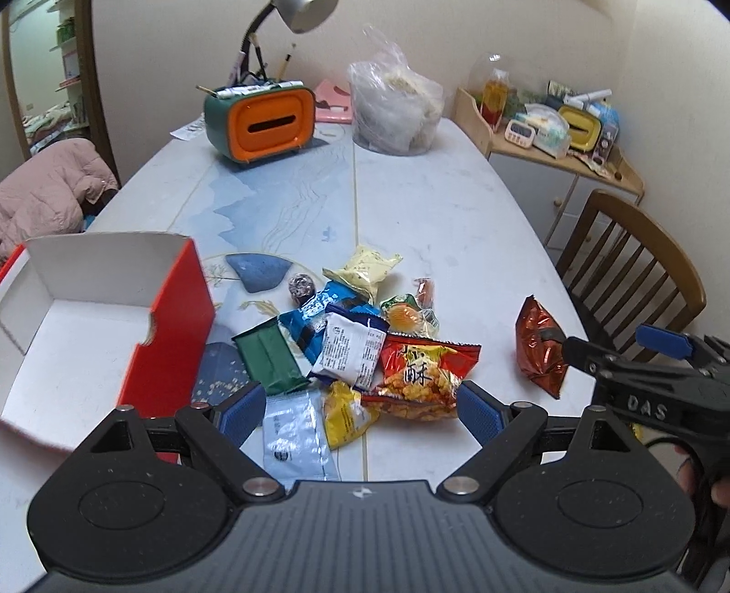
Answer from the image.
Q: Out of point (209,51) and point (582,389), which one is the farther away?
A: Point (209,51)
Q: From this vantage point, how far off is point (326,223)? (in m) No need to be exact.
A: 0.49 m
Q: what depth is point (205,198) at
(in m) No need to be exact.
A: 0.52 m
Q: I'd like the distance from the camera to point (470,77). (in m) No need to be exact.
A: 0.82 m
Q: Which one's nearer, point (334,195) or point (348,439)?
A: Point (348,439)
